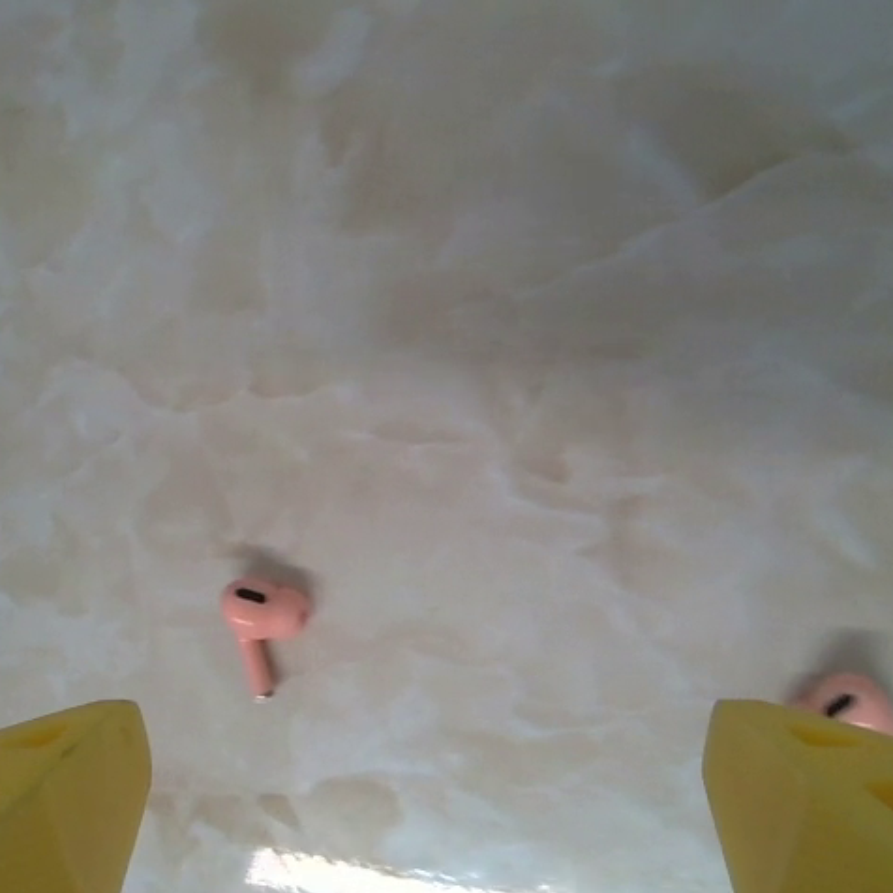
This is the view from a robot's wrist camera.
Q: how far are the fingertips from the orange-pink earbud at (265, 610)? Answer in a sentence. The straight-line distance between the gripper tips and the orange-pink earbud at (265, 610) is 10.3 cm.
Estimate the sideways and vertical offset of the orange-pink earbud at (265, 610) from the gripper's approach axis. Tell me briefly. You'd move 4.0 cm to the left and 4.4 cm down.
